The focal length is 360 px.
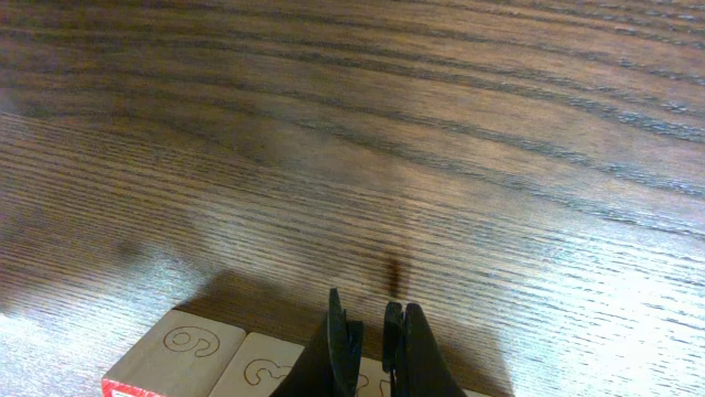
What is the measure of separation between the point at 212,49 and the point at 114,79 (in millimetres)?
33

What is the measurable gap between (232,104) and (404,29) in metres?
0.048

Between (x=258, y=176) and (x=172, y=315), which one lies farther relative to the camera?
(x=172, y=315)

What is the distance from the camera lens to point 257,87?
3.62 inches

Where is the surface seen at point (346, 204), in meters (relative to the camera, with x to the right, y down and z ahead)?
(-0.001, 0.002, 0.099)

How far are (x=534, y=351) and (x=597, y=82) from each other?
0.245ft

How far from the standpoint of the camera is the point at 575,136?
8.1 centimetres

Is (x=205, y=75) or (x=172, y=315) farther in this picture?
(x=172, y=315)

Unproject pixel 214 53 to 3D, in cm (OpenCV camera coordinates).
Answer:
(-3.5, -3.7, 9.1)

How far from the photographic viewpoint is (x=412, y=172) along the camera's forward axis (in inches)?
3.61

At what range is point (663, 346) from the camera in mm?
95

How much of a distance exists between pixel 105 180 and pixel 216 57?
0.188 ft

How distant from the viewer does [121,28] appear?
9.4 cm

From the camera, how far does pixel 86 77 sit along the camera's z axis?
10.1cm

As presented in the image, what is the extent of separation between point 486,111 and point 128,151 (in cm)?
10.2

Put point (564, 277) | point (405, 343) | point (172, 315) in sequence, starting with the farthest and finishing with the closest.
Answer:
1. point (172, 315)
2. point (564, 277)
3. point (405, 343)

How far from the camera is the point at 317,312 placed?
0.114m

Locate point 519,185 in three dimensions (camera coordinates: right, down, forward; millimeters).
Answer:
(42, -3, 87)

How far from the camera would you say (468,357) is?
4.28 inches

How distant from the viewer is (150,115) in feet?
0.331

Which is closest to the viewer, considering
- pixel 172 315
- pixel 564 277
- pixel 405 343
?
pixel 405 343

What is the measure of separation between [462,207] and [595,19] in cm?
4.9

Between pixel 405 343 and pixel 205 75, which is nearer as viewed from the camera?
pixel 405 343
